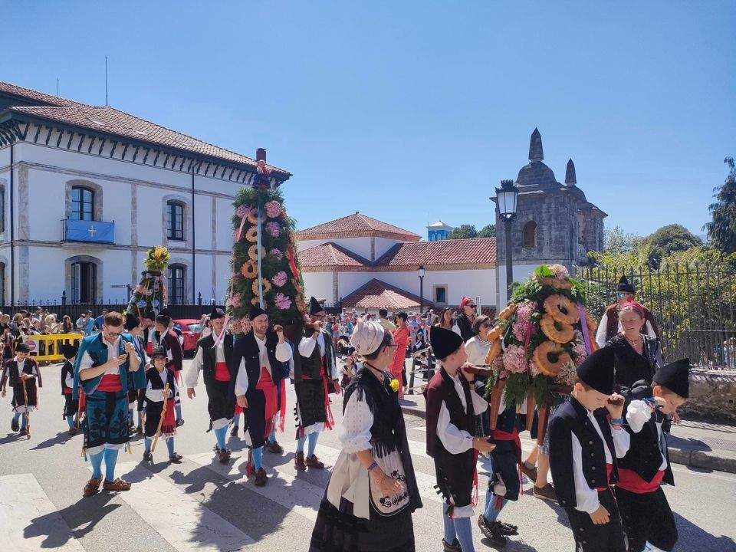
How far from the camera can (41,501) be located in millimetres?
5637

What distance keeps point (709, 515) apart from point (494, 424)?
7.53 feet

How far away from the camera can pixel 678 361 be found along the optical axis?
377 centimetres

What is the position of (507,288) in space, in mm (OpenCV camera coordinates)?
(1962, 177, 7539)

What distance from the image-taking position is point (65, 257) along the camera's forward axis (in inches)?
1047

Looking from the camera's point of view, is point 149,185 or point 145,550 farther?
point 149,185

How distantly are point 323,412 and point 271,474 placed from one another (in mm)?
955

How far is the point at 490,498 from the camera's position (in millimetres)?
4668

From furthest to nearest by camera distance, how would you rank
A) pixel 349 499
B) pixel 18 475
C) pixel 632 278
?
pixel 632 278 > pixel 18 475 > pixel 349 499

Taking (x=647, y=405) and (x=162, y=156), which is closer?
(x=647, y=405)

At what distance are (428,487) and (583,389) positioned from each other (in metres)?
3.14

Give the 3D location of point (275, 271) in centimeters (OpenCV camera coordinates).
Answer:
(-138, -6, 803)

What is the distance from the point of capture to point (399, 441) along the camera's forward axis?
3557 millimetres

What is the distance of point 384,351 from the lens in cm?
363

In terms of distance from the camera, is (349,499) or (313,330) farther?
(313,330)

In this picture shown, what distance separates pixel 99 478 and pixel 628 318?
5944mm

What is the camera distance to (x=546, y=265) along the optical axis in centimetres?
557

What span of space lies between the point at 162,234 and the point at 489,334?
28482 millimetres

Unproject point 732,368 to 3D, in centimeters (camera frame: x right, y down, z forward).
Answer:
(596, 151, 878)

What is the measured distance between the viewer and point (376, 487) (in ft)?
10.9

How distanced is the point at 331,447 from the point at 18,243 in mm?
23776

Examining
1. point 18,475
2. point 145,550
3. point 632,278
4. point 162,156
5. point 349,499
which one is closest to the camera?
point 349,499

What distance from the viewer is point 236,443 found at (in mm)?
8086
